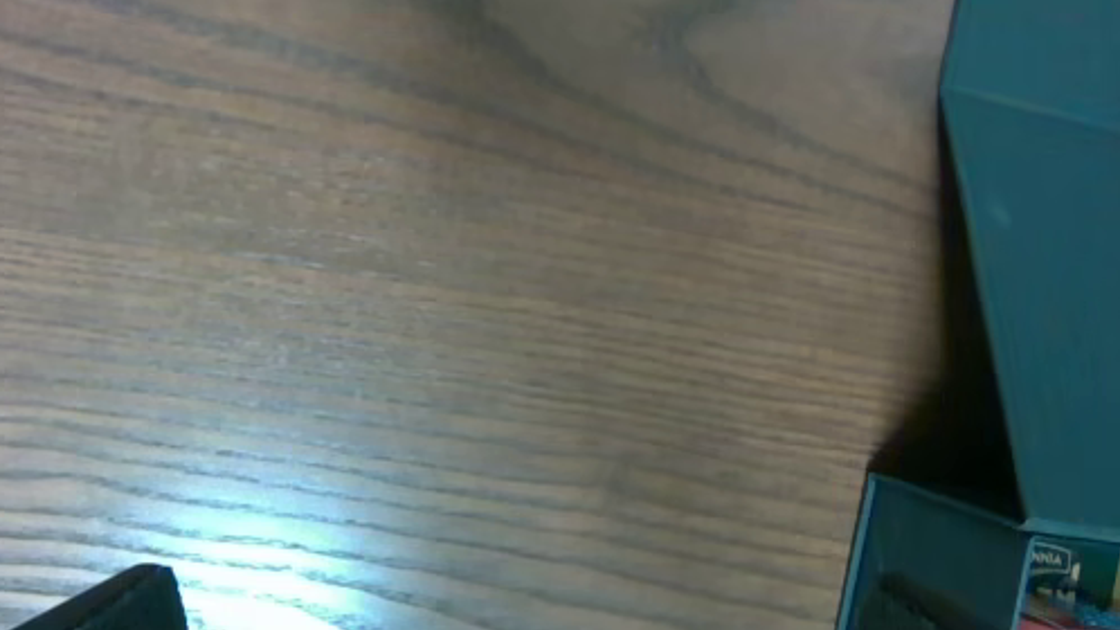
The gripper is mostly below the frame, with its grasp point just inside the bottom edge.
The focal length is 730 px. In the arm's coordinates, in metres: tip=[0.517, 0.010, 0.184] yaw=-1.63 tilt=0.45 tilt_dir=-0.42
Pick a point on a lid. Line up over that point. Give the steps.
Lid: at (1085, 68)
Going straight down, the gripper lands at: (429, 415)
Offset right in the picture ≈ 0.282 m
Offset up in the picture ≈ 0.148 m
Picture right, in the arm's axes = (cos(yaw), sin(yaw)) = (cos(-1.63), sin(-1.63)) = (-0.059, -0.998)
Picture up, in the arm's axes = (-sin(yaw), cos(yaw)) = (0.998, -0.059)
Move = offset right · picture right + offset up · picture up = 0.282 · (-0.059, -0.998) + 0.148 · (0.998, -0.059) = (0.131, -0.290) m
Target = tip + move = (0.517, 0.010) + (0.131, -0.290) = (0.648, -0.280) m
Length of the move = √(0.131² + (-0.290)²) = 0.318 m
Lined up to begin with (within 0.02 m)? 0.318 ≥ 0.02, so no
